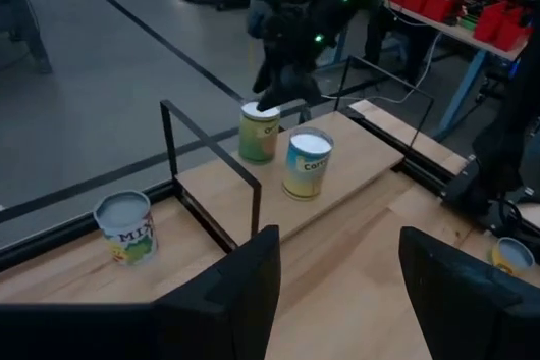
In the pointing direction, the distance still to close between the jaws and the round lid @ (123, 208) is 11.5 inches.
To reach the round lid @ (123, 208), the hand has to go left.
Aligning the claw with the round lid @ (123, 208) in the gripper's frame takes 10.2 inches to the left and 4.6 inches down.
